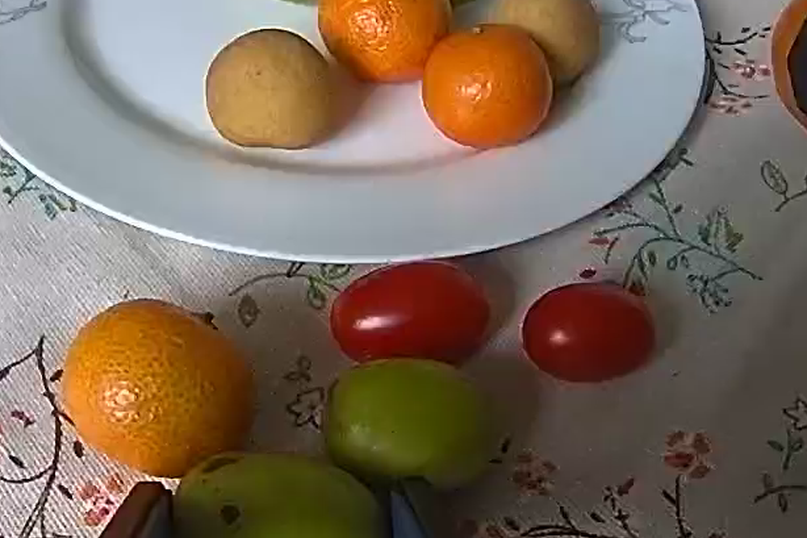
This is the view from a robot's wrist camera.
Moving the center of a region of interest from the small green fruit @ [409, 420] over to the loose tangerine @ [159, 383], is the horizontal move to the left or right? Left.
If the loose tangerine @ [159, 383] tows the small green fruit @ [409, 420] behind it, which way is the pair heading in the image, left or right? Left.
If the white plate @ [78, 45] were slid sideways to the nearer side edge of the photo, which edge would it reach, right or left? Left.
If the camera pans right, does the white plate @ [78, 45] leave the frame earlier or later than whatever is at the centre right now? Earlier.
